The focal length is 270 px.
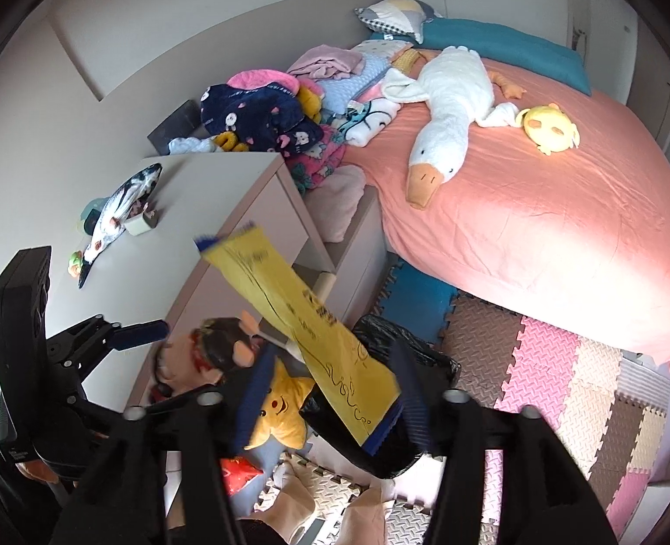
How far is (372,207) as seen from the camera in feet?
2.319

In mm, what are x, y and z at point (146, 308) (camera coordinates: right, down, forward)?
(-223, 41, 259)

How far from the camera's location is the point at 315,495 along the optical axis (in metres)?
0.673

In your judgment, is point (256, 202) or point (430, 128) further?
point (430, 128)

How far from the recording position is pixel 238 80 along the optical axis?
21.27 inches

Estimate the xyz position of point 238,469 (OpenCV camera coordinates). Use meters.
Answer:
(-0.344, 0.699, 0.720)

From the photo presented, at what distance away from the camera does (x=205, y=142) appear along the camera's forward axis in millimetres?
482

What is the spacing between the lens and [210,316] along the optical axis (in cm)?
30.8

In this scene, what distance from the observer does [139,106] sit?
0.453 m

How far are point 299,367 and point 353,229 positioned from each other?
1.786 ft

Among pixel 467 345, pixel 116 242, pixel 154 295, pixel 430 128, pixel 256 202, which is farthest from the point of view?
pixel 467 345

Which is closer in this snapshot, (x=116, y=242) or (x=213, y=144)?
(x=116, y=242)

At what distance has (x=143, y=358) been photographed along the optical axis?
0.227 metres

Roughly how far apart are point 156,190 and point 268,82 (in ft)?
1.318

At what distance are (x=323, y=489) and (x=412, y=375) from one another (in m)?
0.918

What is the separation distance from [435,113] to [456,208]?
11.80 inches

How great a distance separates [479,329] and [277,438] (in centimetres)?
80.4

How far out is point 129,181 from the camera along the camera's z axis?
1.062ft

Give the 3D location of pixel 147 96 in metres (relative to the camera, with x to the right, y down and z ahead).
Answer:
(-0.490, -0.468, 0.458)

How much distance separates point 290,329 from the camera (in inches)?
4.17

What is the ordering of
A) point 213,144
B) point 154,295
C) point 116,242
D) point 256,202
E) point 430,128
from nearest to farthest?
point 154,295 < point 256,202 < point 116,242 < point 213,144 < point 430,128

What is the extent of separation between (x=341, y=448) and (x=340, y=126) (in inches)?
34.77

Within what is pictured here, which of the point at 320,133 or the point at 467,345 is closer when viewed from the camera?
the point at 320,133
